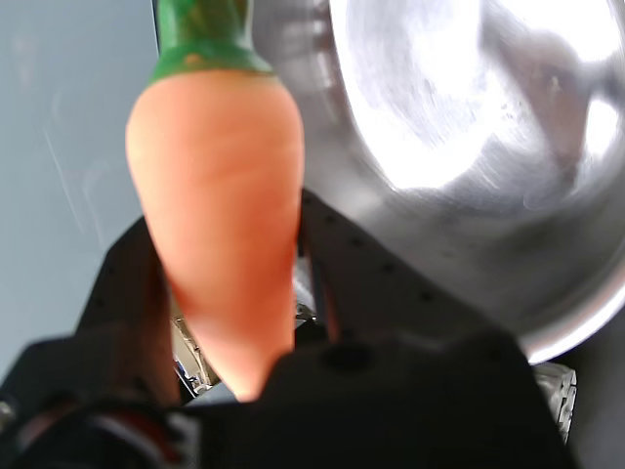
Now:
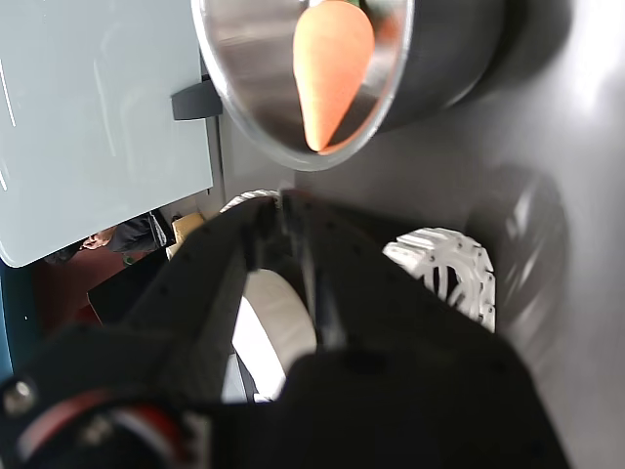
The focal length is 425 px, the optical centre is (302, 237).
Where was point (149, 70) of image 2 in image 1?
[114, 156]
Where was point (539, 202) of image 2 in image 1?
out of view
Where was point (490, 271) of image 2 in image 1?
[574, 384]
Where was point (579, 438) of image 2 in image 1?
out of view
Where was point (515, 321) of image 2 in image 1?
[592, 421]
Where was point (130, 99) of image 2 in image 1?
[96, 193]
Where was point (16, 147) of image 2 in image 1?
out of view
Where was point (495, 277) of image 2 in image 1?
[577, 387]
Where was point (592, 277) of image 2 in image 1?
out of view
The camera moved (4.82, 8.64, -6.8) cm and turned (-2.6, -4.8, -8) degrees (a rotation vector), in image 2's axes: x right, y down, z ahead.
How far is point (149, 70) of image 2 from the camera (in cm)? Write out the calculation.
Match in image 1: (114, 156)
Lens distortion: too large to triangulate
Depth ~ 47.7 cm
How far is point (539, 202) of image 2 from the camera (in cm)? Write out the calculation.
Match in image 1: out of view, so can't triangulate
Depth ~ 21.6 cm
